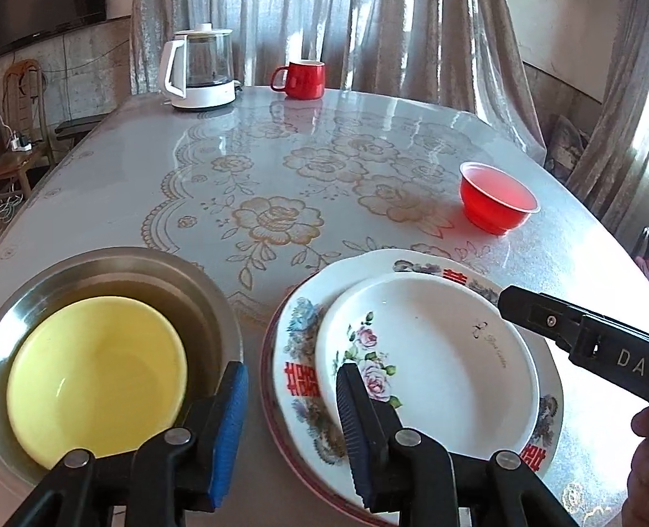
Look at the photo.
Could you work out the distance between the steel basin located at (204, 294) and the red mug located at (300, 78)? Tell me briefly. Looks like 635 millimeters.
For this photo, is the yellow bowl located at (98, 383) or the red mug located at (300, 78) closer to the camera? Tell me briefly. The yellow bowl, I think.
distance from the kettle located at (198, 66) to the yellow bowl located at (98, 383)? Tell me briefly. Approximately 588 millimeters.
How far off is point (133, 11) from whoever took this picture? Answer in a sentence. The depth is 1201 millimeters.
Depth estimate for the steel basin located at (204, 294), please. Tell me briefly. About 188 millimeters from the camera.
